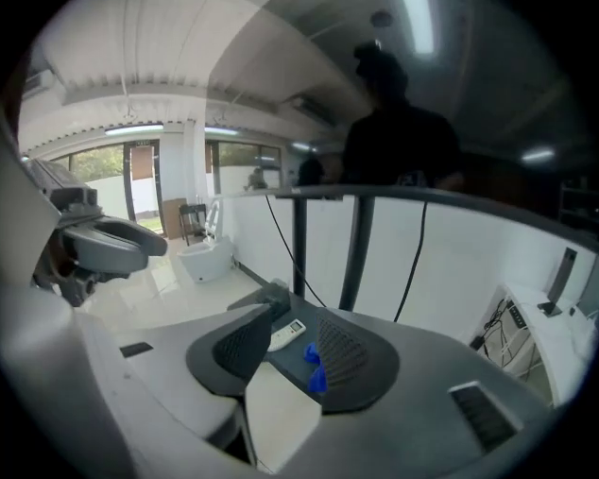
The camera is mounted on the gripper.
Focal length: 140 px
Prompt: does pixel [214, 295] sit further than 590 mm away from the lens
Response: Yes.

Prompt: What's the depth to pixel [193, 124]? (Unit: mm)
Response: Pixel [193, 124] sits about 2387 mm away.

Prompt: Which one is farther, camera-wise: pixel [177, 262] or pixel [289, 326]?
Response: The farther one is pixel [177, 262].

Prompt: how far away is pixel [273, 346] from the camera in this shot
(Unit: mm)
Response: Estimated at 337 mm.

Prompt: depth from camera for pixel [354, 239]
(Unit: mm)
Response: It's roughly 347 mm from the lens.

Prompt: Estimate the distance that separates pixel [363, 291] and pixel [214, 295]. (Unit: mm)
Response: That's roughly 1460 mm.

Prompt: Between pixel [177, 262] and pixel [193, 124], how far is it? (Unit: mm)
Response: It's about 3251 mm.

